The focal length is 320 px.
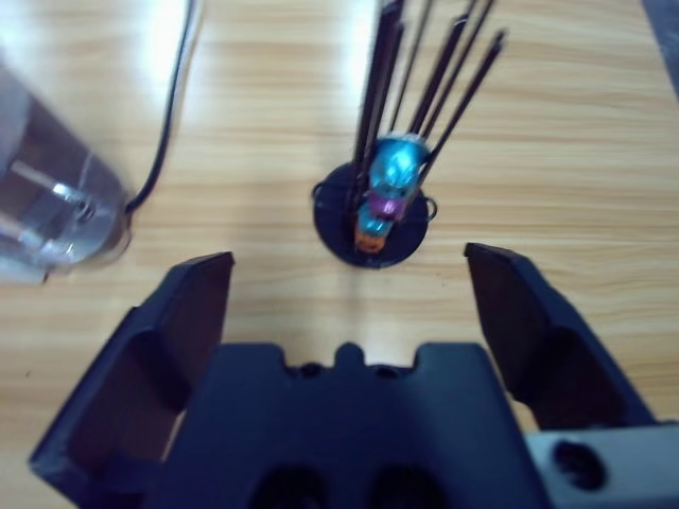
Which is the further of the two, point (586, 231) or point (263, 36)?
point (263, 36)

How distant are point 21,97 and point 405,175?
216mm

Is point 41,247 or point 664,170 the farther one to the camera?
point 664,170

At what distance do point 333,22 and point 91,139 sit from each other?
0.28m

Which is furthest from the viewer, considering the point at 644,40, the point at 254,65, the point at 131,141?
the point at 644,40

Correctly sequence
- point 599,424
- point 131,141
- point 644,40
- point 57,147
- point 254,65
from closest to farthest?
point 599,424
point 57,147
point 131,141
point 254,65
point 644,40

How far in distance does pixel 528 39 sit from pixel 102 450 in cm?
51.8

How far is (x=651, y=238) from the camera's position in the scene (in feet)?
1.07

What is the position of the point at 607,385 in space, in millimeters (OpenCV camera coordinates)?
(51, 23, 61)

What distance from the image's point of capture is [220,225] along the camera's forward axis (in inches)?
11.43

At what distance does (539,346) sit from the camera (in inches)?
2.98

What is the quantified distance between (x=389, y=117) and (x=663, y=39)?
428 mm

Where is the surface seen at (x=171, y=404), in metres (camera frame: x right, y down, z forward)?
(-0.047, 0.036, 0.083)

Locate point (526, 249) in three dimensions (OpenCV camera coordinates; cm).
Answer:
(17.6, -1.9, 31.0)

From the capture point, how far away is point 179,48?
33.1cm

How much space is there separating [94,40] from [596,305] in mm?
588

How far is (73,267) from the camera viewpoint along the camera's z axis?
0.26 metres

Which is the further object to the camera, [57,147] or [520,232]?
[520,232]

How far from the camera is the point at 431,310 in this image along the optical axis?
0.29 metres

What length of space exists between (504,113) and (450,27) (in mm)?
129

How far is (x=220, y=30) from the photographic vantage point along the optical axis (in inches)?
13.46

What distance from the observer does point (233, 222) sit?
11.50 inches

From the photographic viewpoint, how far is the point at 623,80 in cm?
37.4
